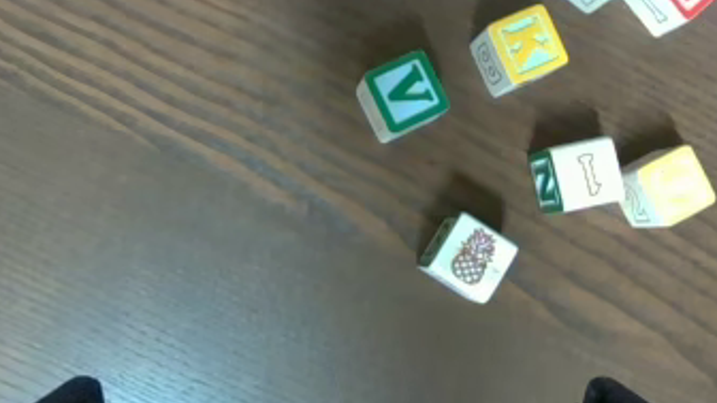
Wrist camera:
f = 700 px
Prompt: How much distance separates the camera from the spot at pixel (483, 122)? Measure in mm. Tell me briefly.
Response: Roughly 343 mm from the viewpoint.

Prompt: What depth does the camera see the spot at pixel (188, 399) at? Measure in mm. Tell me briefly.
Response: 318 mm, roughly.

Prompt: What depth would a depth sensor at the camera report for the spot at pixel (376, 184)? Measure in mm. Tell me briefly.
Response: Around 334 mm.

Prompt: how far is it the spot at pixel (376, 184) to the spot at pixel (276, 175)
Measure in mm. Tell me briefly.
Response: Estimated: 48 mm.

Prompt: What is the depth value of the spot at pixel (374, 261)? Measure in mm. Tell me briefly.
Response: It's about 332 mm away.

